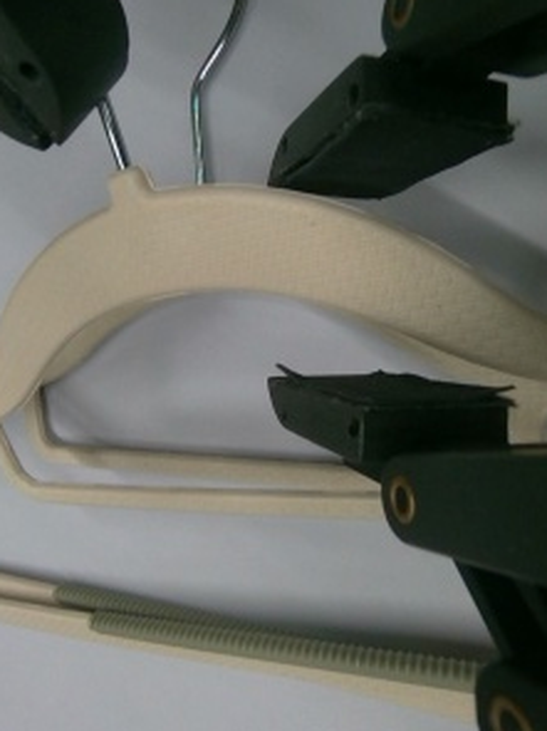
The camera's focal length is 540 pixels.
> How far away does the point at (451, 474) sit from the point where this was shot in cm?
6.1
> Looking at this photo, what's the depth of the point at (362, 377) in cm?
9.4
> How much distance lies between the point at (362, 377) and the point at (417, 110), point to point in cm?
4.4
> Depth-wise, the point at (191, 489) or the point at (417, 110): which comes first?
point at (417, 110)
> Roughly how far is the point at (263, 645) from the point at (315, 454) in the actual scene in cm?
6.1
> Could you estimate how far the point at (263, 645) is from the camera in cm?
15.8
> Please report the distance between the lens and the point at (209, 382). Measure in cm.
15.1
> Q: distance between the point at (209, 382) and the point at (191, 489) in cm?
3.4
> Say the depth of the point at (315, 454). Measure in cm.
14.1
